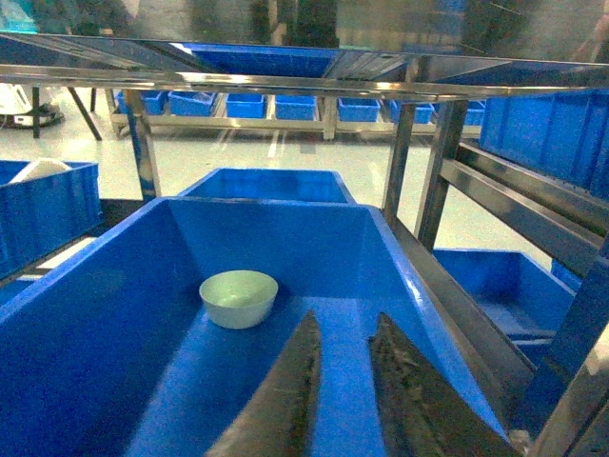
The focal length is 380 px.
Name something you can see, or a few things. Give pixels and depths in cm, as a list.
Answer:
- bowl (239, 298): 63.1 cm
- crate floor (211, 367): 48.7 cm

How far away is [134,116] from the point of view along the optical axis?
0.921 metres

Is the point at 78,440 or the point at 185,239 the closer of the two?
the point at 78,440

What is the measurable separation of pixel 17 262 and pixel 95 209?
12.26 inches

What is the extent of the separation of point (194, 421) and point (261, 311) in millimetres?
181

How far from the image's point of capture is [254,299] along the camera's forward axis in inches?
24.61

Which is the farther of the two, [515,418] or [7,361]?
[515,418]

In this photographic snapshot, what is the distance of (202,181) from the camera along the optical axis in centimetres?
84.7

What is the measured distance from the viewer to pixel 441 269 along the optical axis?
0.727 meters

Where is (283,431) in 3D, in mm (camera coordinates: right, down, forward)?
(-5, 32, 61)

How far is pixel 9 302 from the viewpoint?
30.6cm

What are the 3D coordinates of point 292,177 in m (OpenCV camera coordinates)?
(-0.053, -0.160, 1.051)

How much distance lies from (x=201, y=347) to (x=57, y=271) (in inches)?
8.79

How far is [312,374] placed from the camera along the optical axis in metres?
0.075

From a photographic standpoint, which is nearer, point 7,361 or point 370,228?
point 7,361

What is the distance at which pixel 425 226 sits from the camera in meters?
1.046

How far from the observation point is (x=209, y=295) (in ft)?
1.963

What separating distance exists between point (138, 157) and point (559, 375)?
978mm
